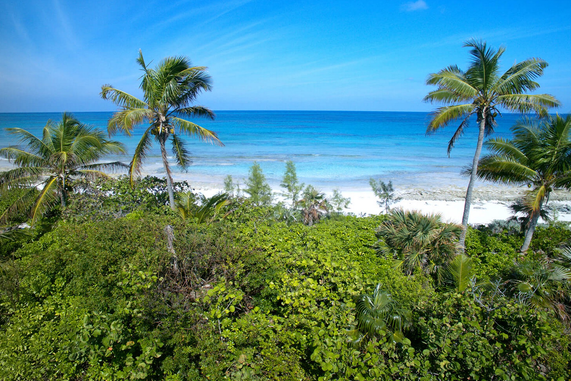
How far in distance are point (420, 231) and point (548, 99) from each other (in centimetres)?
495

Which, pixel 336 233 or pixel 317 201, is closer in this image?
pixel 336 233

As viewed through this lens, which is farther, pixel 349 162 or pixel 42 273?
pixel 349 162

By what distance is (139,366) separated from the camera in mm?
4131

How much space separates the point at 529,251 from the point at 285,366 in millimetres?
9240

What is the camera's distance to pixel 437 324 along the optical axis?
15.7 ft

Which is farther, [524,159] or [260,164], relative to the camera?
[260,164]

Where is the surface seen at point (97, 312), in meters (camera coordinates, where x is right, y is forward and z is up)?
(-2.85, 4.68, -1.85)

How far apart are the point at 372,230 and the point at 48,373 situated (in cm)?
813

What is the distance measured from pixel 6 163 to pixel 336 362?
1592 inches

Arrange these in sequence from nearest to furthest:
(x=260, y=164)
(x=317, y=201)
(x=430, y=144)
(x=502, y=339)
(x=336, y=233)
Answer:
(x=502, y=339) → (x=336, y=233) → (x=317, y=201) → (x=260, y=164) → (x=430, y=144)

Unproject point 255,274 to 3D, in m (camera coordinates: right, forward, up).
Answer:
(-0.59, 6.15, -1.66)

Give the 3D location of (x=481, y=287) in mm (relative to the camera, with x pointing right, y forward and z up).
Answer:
(4492, 7343, -2231)

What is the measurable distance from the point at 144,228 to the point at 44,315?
2553 mm

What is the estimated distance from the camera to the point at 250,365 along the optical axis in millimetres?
4659

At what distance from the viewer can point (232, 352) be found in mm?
4550

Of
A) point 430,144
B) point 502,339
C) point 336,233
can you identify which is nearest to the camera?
point 502,339

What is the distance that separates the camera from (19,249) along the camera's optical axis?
22.9 feet

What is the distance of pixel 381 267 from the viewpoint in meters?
7.34

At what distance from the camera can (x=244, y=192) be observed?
16.6m

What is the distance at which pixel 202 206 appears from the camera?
1023 centimetres

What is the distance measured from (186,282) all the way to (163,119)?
5.28 meters

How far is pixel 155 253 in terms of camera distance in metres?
5.98
